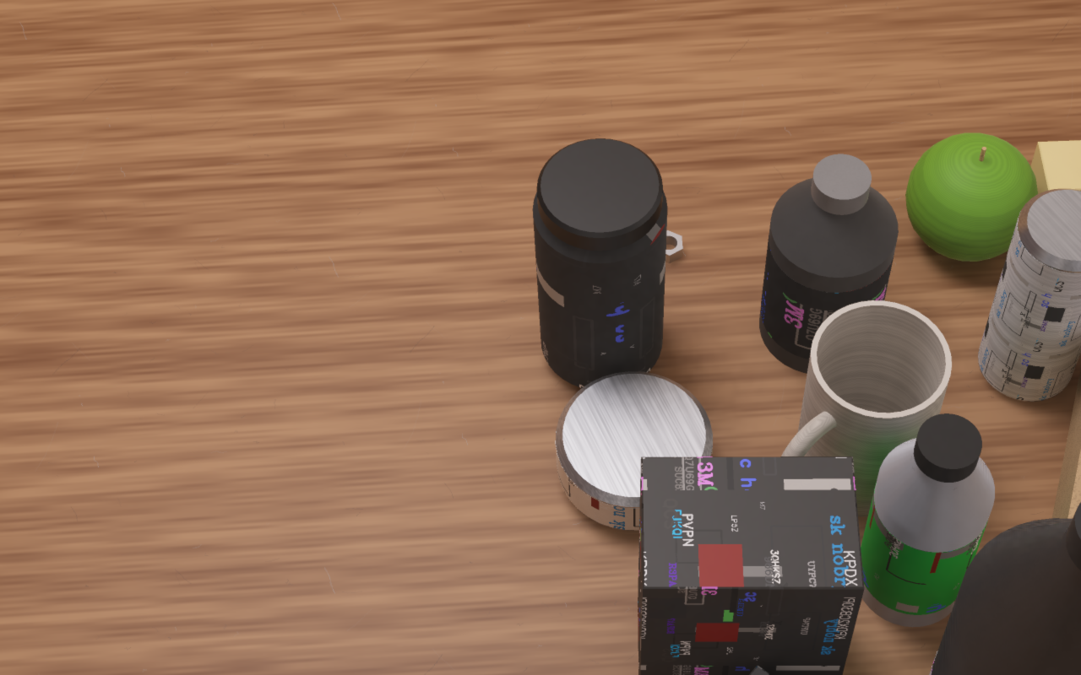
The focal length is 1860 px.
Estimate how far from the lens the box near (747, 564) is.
82.0 cm
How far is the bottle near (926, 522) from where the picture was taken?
88.7 cm
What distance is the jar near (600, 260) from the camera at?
94.9 cm
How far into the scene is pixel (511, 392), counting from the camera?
106.1 cm
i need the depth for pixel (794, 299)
101.0 cm
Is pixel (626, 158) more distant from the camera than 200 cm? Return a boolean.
False
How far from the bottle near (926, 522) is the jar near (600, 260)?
20.9 cm
